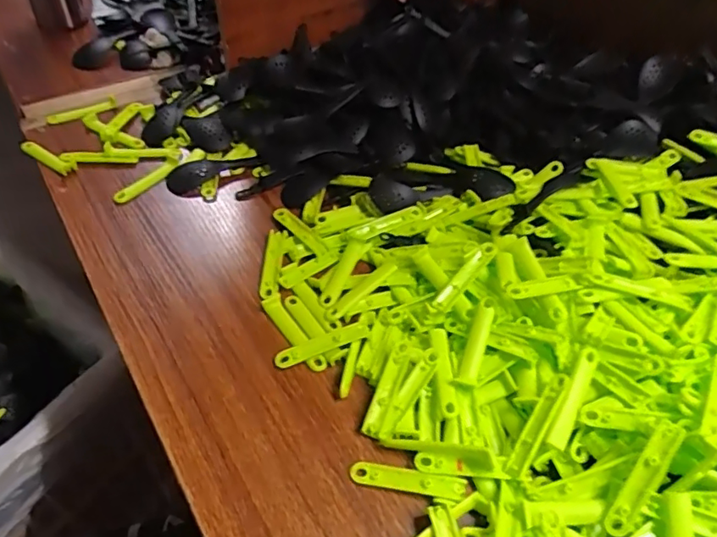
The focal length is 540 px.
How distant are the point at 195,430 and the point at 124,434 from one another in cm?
42.4

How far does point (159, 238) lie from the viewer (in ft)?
1.64

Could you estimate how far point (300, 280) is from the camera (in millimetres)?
469

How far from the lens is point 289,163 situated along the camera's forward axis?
56.2 centimetres

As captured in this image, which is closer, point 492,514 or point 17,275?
point 492,514

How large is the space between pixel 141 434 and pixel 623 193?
69.9cm

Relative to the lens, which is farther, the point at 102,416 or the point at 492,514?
the point at 102,416

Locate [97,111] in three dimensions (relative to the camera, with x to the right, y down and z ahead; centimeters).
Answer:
(-30.4, -18.3, 63.1)

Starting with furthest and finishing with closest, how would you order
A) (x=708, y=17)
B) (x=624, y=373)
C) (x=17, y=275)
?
(x=17, y=275)
(x=708, y=17)
(x=624, y=373)

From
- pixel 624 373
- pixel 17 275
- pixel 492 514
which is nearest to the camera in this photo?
pixel 492 514

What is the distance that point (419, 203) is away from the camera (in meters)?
0.53

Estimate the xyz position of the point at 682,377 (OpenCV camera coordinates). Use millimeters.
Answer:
(219, 73, 366)

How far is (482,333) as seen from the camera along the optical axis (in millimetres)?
412

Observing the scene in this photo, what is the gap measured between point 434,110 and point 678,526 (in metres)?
0.46

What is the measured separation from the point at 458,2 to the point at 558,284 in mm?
535

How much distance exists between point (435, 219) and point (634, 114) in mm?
285

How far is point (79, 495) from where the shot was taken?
27.19 inches

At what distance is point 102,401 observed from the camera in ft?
2.11

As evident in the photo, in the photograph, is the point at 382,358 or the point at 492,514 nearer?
the point at 492,514

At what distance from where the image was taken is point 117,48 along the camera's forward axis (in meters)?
0.72

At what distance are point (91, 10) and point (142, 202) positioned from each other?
0.47 meters

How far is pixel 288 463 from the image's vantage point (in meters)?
0.37

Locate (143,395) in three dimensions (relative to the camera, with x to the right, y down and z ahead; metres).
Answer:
(-0.154, 0.091, 0.389)
